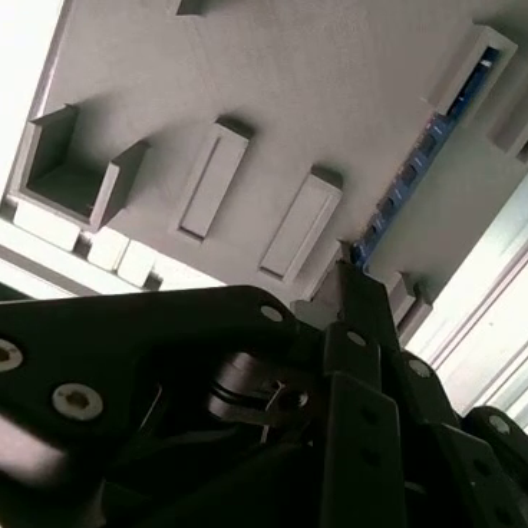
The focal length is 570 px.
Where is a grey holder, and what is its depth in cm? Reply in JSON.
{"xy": [85, 194], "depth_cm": 25.4}
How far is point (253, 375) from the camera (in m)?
0.109
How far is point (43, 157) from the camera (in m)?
0.238
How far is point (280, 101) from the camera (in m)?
0.248
